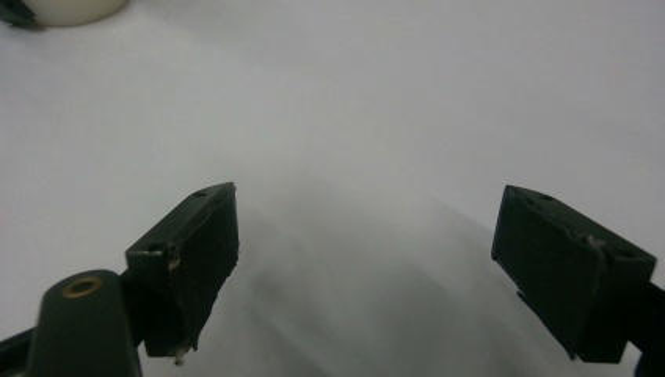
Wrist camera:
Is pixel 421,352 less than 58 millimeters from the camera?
No.
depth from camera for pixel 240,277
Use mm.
Approx. 134 millimeters.
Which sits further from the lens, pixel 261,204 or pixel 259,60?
Pixel 259,60.
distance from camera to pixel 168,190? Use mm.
Approx. 153 millimeters.
